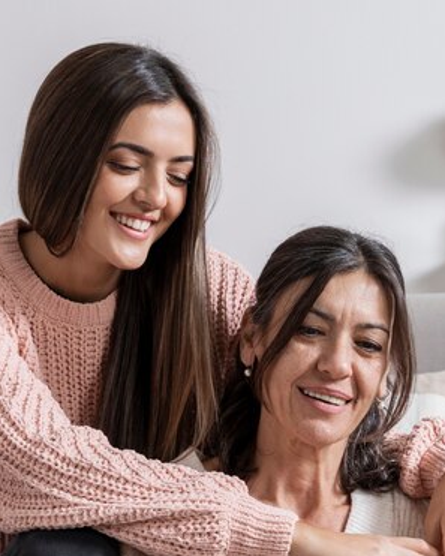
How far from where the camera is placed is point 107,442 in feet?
4.98

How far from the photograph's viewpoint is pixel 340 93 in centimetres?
360

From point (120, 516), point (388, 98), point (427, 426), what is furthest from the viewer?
point (388, 98)

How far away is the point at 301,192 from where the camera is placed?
3.59 metres

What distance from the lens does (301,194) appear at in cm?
359

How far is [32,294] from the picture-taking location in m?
1.75

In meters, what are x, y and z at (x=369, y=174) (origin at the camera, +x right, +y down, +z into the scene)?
(0.40, -0.28, 3.58)

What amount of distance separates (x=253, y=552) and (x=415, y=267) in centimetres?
223

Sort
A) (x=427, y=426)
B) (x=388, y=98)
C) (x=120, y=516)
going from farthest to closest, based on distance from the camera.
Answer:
(x=388, y=98)
(x=427, y=426)
(x=120, y=516)

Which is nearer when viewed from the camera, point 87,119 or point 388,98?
point 87,119

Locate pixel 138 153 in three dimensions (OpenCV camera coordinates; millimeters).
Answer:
(-109, -161, 1686)

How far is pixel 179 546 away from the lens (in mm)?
1398

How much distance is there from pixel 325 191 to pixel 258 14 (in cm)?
53

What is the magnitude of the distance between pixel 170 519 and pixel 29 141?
23.0 inches

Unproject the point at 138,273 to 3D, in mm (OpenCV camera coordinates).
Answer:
(-117, -6, 1812)

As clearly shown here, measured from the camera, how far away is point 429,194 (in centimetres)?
357

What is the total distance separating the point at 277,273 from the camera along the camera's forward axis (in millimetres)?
1583

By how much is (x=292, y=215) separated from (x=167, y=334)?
1.90m

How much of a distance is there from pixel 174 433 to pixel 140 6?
2.19 metres

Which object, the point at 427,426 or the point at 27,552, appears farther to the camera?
the point at 427,426

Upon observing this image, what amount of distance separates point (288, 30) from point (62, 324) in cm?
205

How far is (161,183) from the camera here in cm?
168
